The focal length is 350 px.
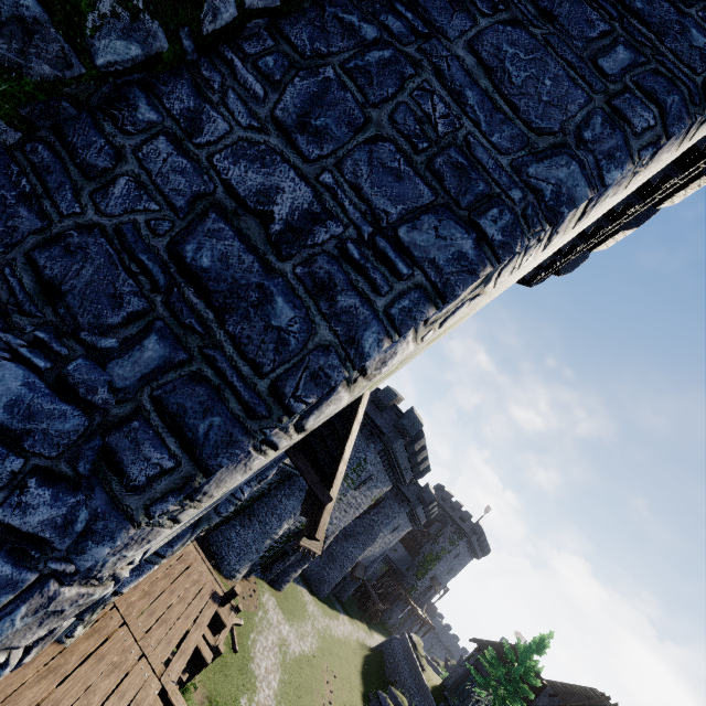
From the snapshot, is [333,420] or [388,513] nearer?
[333,420]

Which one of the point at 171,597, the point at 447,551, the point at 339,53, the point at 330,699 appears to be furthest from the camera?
the point at 447,551

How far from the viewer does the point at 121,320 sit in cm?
242

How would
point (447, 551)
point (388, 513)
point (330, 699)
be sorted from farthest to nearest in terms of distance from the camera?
point (447, 551) → point (388, 513) → point (330, 699)

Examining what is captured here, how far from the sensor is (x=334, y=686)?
2777 centimetres

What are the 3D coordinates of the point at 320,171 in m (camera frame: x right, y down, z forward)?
(-0.26, -1.44, 2.81)

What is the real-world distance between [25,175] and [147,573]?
16.0 feet

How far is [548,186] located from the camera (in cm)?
297

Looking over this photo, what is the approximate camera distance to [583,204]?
312 cm

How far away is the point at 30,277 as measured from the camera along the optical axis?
2.43 m

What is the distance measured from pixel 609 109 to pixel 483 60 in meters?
1.23

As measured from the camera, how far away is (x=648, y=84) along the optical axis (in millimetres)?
3322

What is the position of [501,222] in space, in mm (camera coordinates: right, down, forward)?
(1203, -1060, 2861)

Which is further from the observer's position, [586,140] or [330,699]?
[330,699]

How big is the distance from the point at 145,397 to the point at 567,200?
3673 mm

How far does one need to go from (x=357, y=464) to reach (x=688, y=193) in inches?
901

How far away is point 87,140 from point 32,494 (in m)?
2.53

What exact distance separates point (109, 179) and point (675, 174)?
1085 cm

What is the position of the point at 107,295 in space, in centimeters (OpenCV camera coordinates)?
(-170, -40, 245)

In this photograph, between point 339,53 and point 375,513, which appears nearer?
point 339,53

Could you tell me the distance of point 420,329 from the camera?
281cm

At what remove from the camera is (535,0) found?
3.44 m

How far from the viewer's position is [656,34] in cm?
348
